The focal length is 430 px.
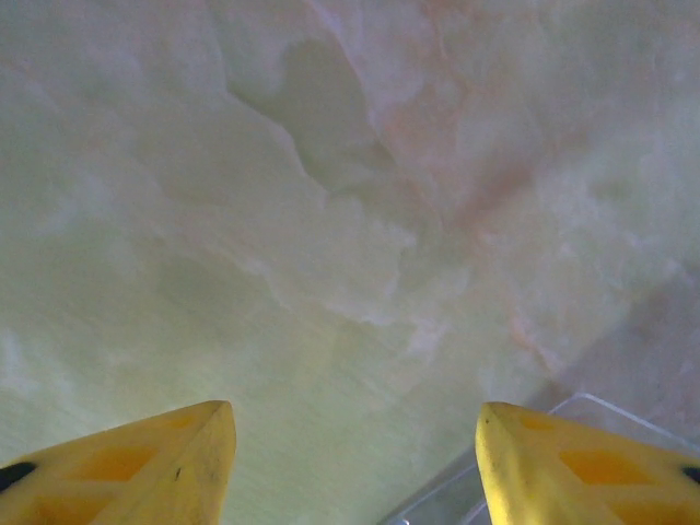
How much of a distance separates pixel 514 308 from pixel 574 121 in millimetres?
65

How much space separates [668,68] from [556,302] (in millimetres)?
94

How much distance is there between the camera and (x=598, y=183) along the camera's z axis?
0.485 feet

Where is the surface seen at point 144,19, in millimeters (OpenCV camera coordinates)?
(-45, -54, 94)

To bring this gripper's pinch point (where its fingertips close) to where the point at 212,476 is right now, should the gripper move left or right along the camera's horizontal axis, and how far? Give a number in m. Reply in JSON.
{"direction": "left", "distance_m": 0.027}

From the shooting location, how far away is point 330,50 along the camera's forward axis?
0.109 meters

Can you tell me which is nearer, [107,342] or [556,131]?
[107,342]

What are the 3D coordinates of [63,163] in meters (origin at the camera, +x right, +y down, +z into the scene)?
(-0.062, -0.021, 0.092)

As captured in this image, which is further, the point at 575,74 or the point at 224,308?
the point at 575,74

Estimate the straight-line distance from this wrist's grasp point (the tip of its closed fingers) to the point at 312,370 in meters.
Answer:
0.027

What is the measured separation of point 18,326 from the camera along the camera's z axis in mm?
93

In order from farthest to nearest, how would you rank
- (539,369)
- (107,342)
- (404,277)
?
(539,369) > (404,277) > (107,342)

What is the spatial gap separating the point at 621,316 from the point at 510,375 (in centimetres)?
5.4

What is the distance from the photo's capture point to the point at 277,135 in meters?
0.107

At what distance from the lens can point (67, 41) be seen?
9.0 cm

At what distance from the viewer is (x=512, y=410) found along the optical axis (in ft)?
0.273

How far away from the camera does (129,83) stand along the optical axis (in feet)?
0.311

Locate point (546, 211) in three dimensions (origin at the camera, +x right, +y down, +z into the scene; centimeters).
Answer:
(6.5, -1.7, 14.1)

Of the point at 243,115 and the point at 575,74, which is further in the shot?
the point at 575,74

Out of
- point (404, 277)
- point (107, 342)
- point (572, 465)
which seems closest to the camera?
point (572, 465)

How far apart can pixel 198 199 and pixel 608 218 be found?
0.450 feet

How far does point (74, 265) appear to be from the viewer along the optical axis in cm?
9.6

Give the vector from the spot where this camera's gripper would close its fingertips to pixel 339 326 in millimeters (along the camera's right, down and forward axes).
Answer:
(-4, -12, 25)

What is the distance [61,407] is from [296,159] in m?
0.081

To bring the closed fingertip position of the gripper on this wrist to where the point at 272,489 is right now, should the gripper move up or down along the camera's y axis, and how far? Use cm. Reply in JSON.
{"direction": "down", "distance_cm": 3.4}

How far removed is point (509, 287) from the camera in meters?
0.140

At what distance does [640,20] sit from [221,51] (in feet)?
0.461
